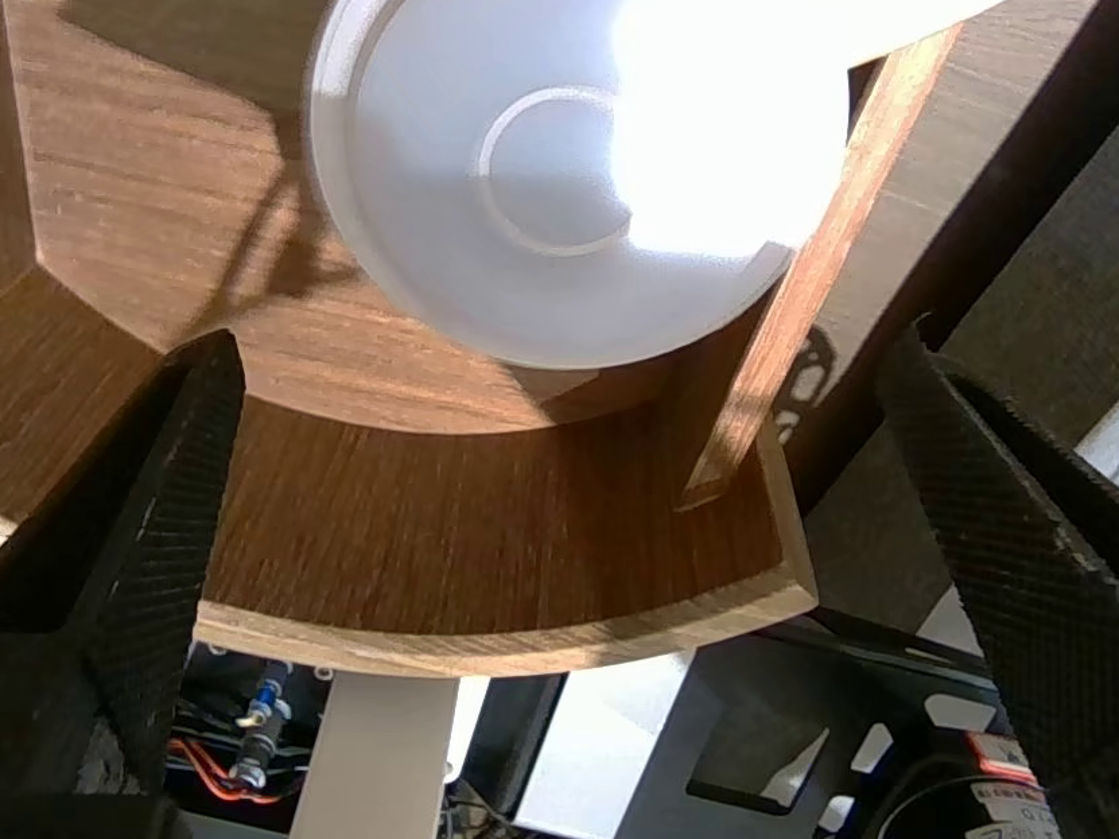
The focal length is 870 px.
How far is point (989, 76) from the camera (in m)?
0.703
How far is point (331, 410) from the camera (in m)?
0.362
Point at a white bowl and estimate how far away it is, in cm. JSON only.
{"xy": [579, 80], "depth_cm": 11.8}
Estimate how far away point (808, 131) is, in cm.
11.9
